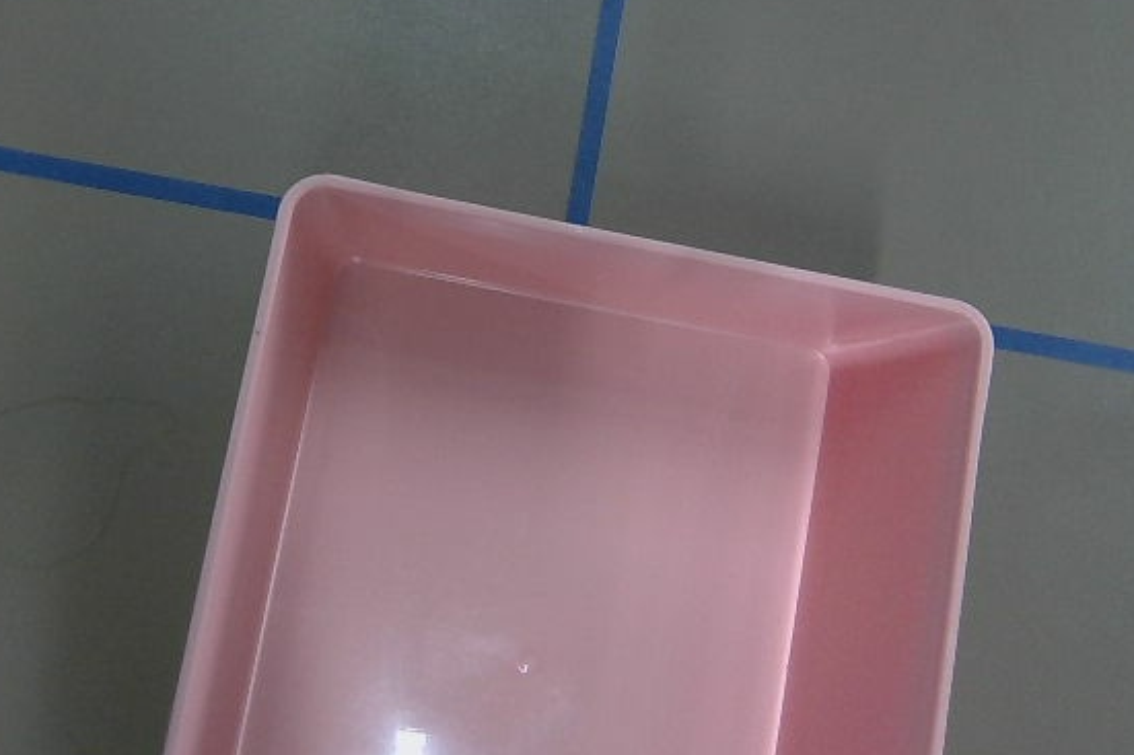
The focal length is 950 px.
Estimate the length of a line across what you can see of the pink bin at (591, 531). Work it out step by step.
Physical size ~ 24.5 cm
Opposite edges: (220, 495), (953, 642)
Apparent size = sqrt((953 - 220)**2 + (642 - 495)**2) = 748 px
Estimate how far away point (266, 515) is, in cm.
36.8
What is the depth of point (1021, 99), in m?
0.45
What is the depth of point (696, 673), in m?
0.41
